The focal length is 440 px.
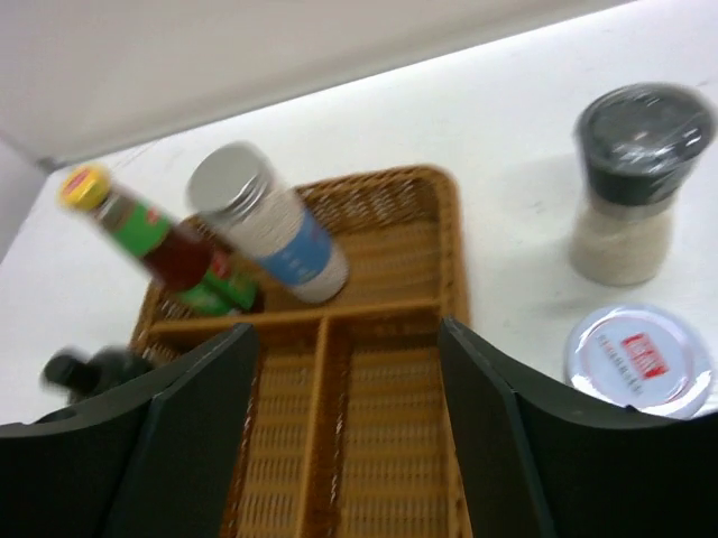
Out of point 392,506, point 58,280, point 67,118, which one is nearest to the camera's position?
point 392,506

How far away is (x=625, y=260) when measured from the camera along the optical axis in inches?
11.46

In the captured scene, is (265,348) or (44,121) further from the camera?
(44,121)

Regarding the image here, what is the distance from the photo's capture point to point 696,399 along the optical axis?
193 millimetres

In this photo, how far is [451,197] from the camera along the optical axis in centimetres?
33.2

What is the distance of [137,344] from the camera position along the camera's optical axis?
38.4 centimetres

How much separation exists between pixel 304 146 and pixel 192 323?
10.36 inches

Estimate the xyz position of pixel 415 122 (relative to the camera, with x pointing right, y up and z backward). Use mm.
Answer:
(59, 164, -479)

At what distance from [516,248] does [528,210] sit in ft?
0.128

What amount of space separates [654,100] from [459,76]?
29.5 cm

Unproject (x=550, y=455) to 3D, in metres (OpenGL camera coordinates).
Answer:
(0.027, -0.026, -0.062)

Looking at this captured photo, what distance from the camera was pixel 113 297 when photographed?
1.717 ft

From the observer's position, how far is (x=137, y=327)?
1.290 ft

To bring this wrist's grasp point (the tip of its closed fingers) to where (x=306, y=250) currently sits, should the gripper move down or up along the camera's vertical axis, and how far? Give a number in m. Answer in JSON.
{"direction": "up", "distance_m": 0.036}

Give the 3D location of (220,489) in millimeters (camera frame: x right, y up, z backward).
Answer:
(-36, -55, -111)

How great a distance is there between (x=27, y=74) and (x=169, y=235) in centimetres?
52.1

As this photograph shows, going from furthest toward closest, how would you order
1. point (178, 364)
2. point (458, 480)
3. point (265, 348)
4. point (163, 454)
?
point (265, 348) > point (458, 480) > point (178, 364) > point (163, 454)

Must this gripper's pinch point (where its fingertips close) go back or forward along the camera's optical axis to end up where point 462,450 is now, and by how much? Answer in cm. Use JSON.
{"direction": "back", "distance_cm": 3.3}

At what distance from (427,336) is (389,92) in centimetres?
32.2

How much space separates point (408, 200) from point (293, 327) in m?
0.146

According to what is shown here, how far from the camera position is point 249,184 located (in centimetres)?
27.8

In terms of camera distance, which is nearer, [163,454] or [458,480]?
[163,454]

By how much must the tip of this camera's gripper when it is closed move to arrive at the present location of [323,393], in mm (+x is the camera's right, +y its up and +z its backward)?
(-21, -65, -157)

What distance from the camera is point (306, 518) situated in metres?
0.265

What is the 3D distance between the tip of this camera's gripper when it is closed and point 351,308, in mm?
173

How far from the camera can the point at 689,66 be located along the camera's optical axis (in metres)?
0.389

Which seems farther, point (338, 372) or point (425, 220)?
point (425, 220)
